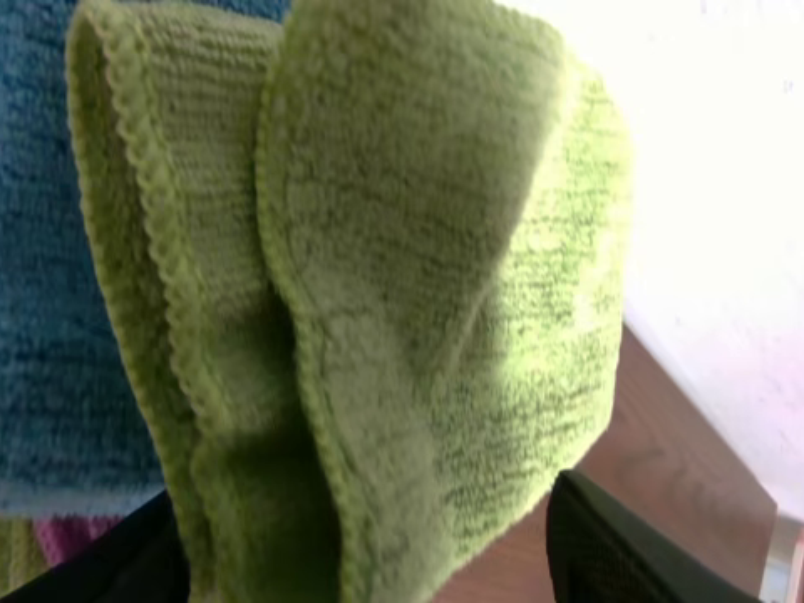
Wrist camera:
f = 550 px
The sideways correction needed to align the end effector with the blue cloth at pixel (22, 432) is 0.052 m left.
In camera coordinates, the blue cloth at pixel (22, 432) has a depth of 0.080 m.
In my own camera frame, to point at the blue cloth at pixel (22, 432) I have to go up.
